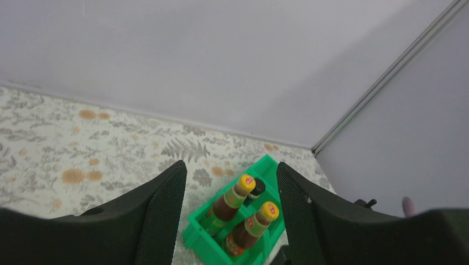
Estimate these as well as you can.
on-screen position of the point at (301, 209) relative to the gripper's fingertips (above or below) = Below.
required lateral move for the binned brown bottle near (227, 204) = Left.
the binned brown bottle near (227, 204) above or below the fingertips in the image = Below.
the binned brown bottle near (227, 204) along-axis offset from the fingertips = 4.5 inches.
